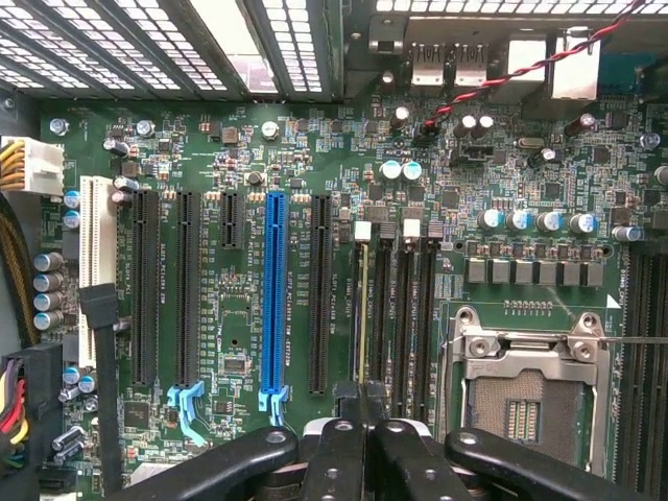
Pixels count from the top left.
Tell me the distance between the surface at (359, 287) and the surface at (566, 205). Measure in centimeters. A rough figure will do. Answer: Roughly 10 cm in a straight line.
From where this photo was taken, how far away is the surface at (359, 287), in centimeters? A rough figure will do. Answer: Estimated at 19 cm.
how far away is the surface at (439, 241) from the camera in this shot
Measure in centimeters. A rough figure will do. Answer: Somewhere near 17 cm.
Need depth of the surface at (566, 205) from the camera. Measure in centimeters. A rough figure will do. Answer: It's 19 cm away.
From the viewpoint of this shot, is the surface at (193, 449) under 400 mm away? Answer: Yes
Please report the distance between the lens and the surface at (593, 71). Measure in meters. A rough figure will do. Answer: Approximately 0.16 m.
